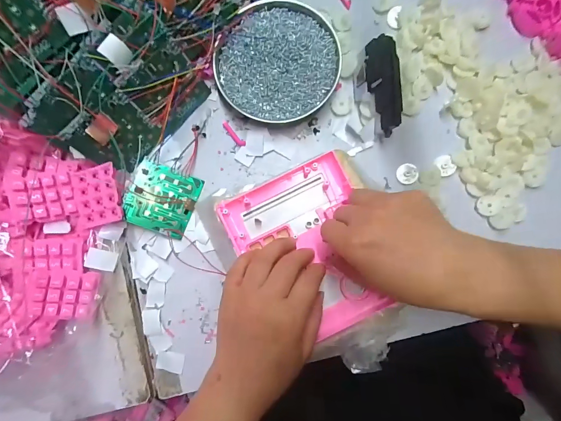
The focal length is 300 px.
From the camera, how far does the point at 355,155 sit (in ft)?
1.133

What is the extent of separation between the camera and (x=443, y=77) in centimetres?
34.3

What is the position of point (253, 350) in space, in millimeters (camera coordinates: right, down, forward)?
(-21, 110, 229)

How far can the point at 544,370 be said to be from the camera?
802mm

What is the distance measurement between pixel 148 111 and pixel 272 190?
15.7 centimetres

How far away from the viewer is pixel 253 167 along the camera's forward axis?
34.6 cm

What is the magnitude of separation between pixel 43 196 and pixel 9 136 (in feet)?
0.199

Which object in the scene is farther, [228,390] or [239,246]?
[239,246]

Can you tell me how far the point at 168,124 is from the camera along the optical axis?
1.109 feet

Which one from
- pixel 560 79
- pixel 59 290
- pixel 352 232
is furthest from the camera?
pixel 560 79

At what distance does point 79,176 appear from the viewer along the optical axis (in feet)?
1.023

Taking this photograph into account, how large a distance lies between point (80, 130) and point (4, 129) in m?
0.063

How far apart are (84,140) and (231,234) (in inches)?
6.76

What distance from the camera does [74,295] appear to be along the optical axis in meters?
0.296

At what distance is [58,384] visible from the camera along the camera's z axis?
314 millimetres

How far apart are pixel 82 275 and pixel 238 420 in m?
0.209

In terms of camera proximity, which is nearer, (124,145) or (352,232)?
(352,232)

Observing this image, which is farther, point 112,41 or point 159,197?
point 159,197

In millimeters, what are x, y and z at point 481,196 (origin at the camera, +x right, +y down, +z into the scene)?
(222, -15, 333)

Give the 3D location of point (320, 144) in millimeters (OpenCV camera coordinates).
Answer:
(45, -76, 348)

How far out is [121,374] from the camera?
308 mm

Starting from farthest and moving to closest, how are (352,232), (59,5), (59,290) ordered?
(59,290) → (59,5) → (352,232)

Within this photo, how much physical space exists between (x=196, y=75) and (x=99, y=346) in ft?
1.020
